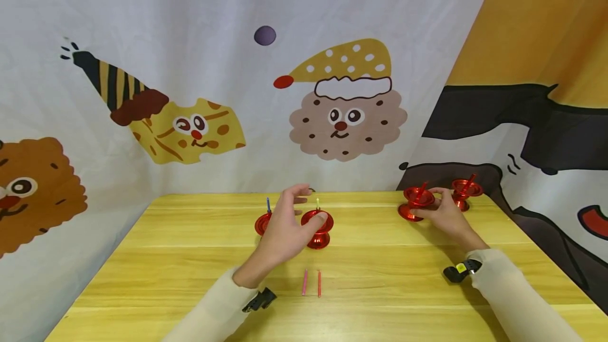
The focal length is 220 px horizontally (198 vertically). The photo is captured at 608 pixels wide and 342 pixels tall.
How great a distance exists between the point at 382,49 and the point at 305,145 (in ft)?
0.891

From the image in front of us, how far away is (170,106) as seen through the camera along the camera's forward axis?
46.5 centimetres

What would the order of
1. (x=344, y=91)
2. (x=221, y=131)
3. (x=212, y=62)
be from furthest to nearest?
1. (x=221, y=131)
2. (x=344, y=91)
3. (x=212, y=62)

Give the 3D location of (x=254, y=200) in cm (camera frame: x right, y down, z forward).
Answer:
(-14.5, 9.8, 67.3)

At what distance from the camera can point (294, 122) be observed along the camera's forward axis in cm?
50.7

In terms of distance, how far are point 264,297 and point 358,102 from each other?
44.2 cm

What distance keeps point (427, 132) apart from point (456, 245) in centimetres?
30.9

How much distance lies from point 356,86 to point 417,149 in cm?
26.5

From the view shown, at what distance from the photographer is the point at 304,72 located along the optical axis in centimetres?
42.8

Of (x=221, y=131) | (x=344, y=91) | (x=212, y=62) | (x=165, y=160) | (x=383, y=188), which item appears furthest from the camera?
(x=383, y=188)

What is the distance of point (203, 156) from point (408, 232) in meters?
0.572

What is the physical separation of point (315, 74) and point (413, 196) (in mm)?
416

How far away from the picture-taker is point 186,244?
1.769 feet

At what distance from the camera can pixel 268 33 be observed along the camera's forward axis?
383mm

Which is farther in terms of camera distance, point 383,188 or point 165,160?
point 383,188

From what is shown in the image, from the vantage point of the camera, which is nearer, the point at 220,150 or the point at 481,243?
the point at 481,243

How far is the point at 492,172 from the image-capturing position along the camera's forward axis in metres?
0.655

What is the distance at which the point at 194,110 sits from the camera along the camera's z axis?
481 millimetres

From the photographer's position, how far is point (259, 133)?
53.1 centimetres

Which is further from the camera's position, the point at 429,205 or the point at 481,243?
the point at 429,205

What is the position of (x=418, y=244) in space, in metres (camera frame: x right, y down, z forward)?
(0.281, 0.196, 0.538)

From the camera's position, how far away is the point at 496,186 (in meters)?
0.658

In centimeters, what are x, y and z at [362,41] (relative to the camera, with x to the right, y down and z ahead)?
(10.8, -25.4, 39.5)
